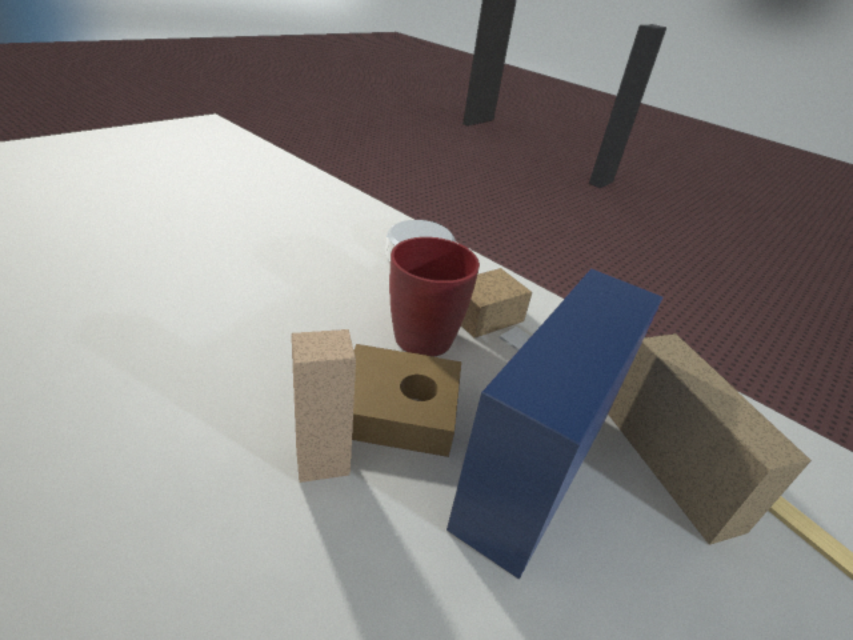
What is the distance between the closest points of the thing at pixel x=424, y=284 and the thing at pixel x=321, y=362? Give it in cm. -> 11.6 centimetres.
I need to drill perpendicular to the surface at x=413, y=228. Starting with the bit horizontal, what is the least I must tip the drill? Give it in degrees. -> 90 degrees.
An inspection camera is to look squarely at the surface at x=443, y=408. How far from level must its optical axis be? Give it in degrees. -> 90 degrees.
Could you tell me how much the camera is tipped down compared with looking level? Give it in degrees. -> 36 degrees.
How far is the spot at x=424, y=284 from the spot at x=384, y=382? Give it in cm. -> 9.0 centimetres.
